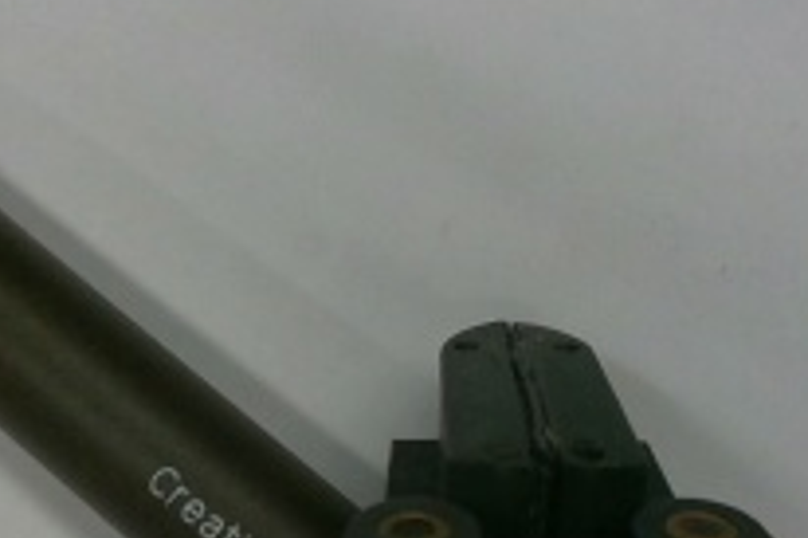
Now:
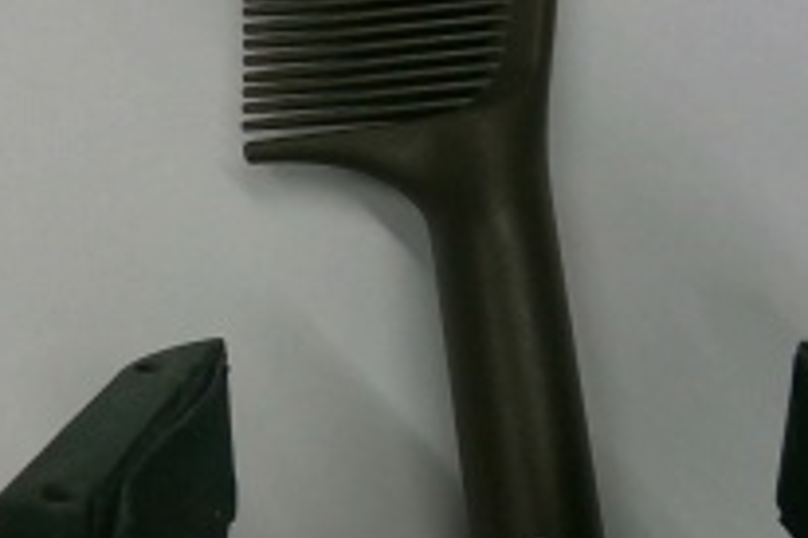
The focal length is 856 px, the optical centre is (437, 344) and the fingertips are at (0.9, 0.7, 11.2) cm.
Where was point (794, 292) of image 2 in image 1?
[354, 219]
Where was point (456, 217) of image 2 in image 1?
out of view
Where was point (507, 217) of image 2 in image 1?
out of view
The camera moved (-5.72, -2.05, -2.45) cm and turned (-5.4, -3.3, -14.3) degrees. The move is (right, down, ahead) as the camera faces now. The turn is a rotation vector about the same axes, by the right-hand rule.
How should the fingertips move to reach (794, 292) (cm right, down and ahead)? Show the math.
Match in image 1: (354, 219)
Lens distortion: small
Corrected for the turn = (354, 219) rotated by (5.4, 3.3, 14.3) degrees = (446, 126)
Disparity in x = 446 - 794 = -348 px
Pixels from centre = 446 - 437 = 9 px
Depth = (focal length * move right - pixels from centre * move ahead) / disparity = (856 * (-5.72) - 9 * (-2.45)) / (-348) = (-4896.32 - (-22.05)) / (-348) = -4874.27 / (-348) = 14.0 cm
Right of the camera = (x - centre x) * depth / focal length = (794 - 437) * 14.0 / 856 = 5.8 cm
Down from the camera = (y - centre y) * depth / focal length = (292 - 344) * 14.0 / 856 = -0.9 cm
From the fingertips = (right, down, depth) - fingertips = (5.8, -0.9, 14.0) - (0.9, 0.7, 11.2) = (4.9, -1.6, 2.8) cm
Is that point where the fingertips would close? no
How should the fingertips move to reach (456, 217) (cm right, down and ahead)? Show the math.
Match in image 1: out of view, so can't triangulate
Depth: about 12.1 cm
Right of the camera = (x - centre x) * depth / focal length = (456 - 437) * 12.1 / 856 = 0.3 cm
Down from the camera = (y - centre y) * depth / focal length = (217 - 344) * 12.1 / 856 = -1.8 cm
From the fingertips = (right, down, depth) - fingertips = (0.3, -1.8, 12.1) - (0.9, 0.7, 11.2) = (-0.6, -2.5, 0.9) cm
Is that point where the fingertips would close? no
